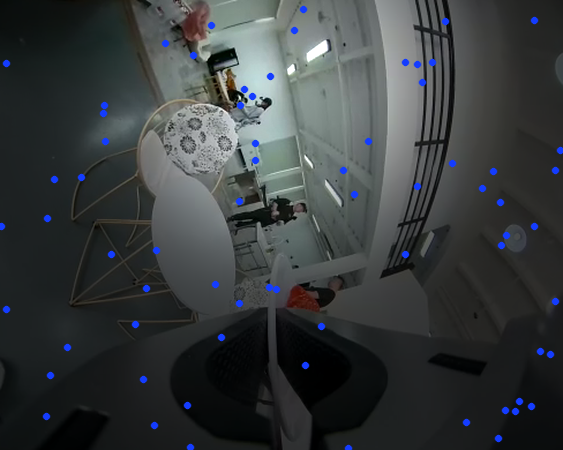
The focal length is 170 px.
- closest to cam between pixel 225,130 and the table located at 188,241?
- the table located at 188,241
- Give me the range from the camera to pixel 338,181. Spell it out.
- four hundred thirty-seven centimetres
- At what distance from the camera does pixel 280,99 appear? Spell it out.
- four hundred ninety-three centimetres
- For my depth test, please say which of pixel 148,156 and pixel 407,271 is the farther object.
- pixel 407,271
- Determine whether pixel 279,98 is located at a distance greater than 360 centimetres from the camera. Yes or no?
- yes
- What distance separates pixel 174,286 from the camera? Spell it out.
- thirty-five centimetres
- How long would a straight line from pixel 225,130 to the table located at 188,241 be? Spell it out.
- sixty-seven centimetres
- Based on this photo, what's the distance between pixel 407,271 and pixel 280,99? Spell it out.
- six hundred eighteen centimetres
